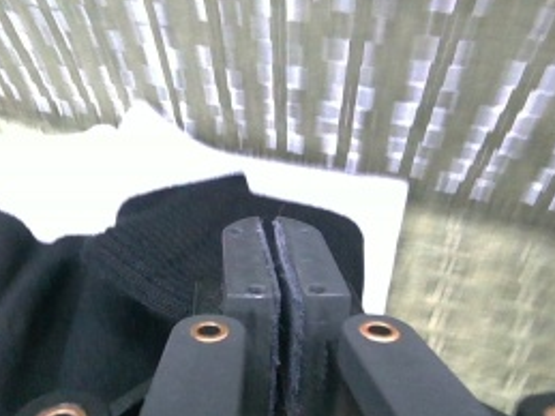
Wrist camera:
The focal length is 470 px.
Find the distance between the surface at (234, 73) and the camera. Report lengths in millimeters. The camera is 187 mm from the surface at (234, 73).
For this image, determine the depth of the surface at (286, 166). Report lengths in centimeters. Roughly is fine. Estimated at 21 cm.
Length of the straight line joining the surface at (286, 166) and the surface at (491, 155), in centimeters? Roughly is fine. They're about 8 cm apart.
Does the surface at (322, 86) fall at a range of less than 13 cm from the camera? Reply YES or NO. NO
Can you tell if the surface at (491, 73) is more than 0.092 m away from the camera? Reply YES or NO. YES
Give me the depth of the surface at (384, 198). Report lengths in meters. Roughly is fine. Its depth is about 0.19 m.
